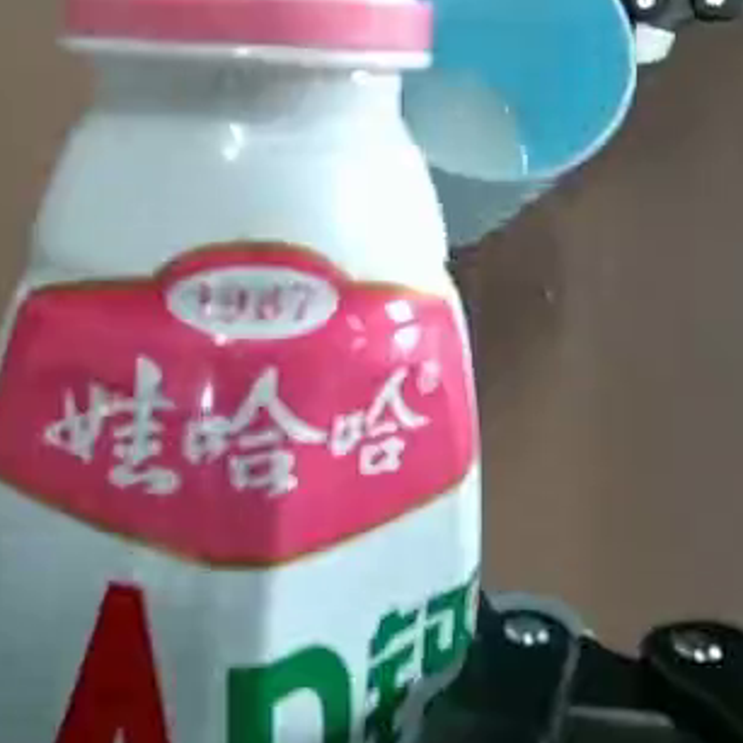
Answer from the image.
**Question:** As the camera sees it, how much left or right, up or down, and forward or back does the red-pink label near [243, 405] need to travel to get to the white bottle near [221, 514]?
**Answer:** Left by 0.2 cm, then down by 1.0 cm, then back by 0.0 cm

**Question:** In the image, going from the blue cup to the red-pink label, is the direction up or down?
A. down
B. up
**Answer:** A

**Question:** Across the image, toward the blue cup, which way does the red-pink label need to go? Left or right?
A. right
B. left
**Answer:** A

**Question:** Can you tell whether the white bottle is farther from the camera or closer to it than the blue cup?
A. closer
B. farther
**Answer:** A

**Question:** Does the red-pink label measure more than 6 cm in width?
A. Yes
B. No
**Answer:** B

